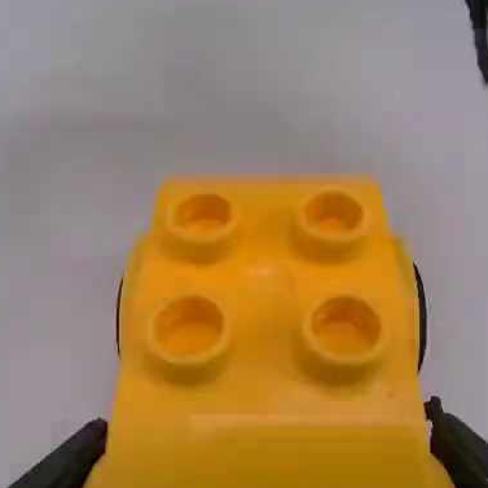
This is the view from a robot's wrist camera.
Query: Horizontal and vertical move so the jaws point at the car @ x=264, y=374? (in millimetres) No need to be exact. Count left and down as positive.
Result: +1, -38
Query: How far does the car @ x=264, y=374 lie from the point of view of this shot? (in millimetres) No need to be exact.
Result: 55
